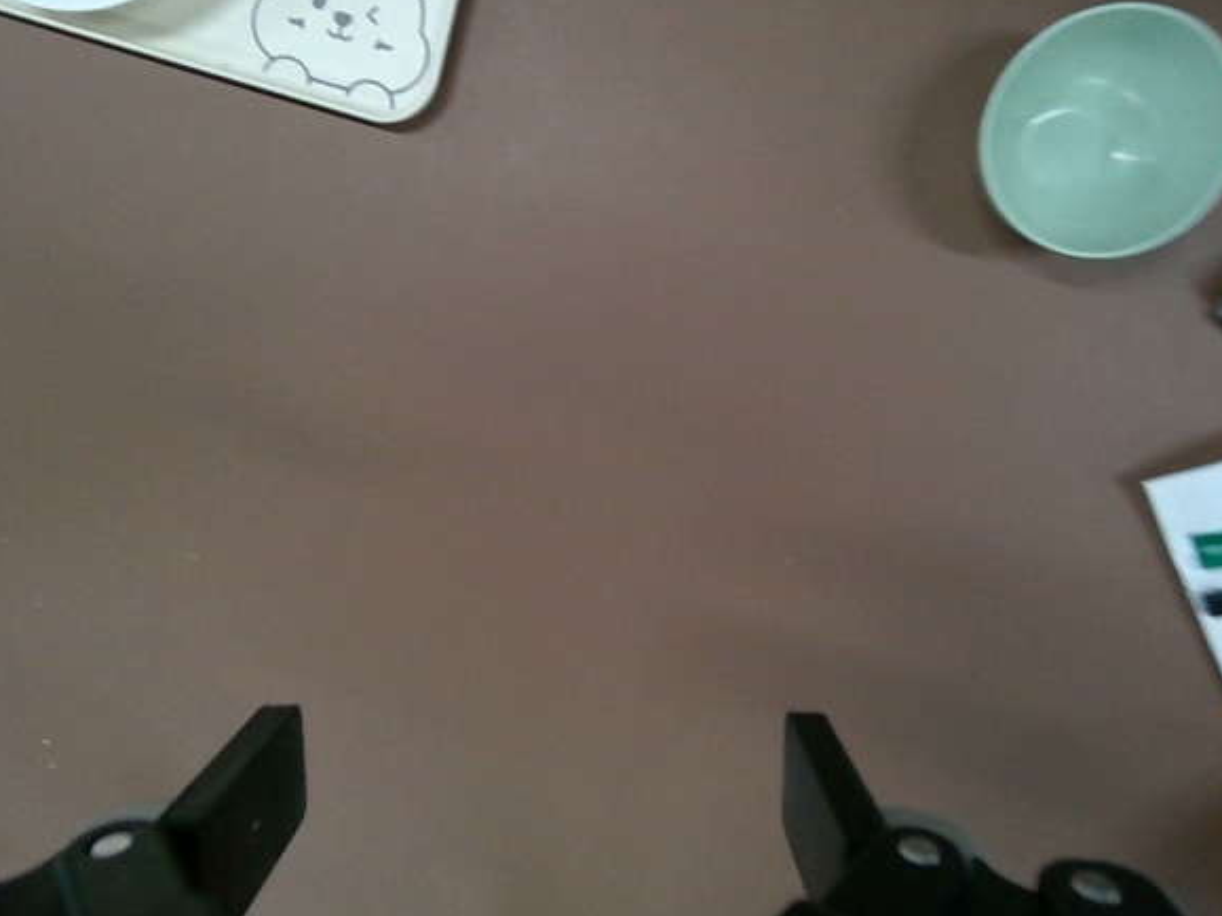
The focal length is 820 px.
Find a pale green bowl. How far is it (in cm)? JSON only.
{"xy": [1117, 119], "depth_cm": 43.6}
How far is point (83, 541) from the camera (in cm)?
58.4
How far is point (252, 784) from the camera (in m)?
0.128
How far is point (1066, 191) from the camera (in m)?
0.450
